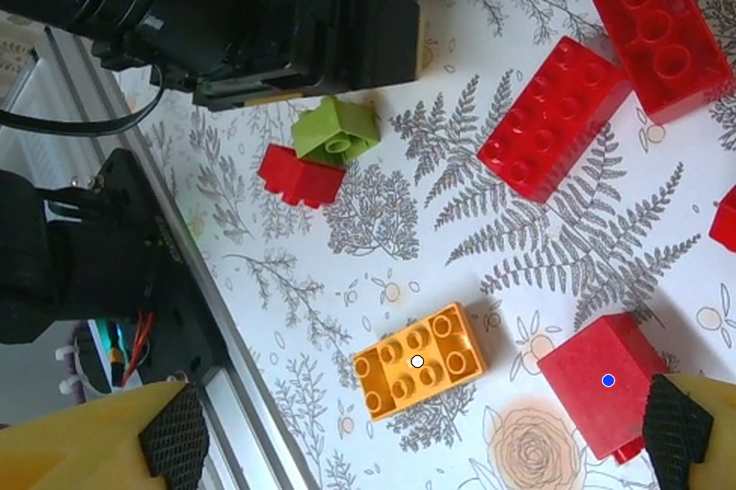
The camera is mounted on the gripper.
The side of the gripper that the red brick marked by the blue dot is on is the right.
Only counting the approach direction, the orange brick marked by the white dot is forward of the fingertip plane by 13cm.
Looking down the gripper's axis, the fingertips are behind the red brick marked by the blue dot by 8cm.
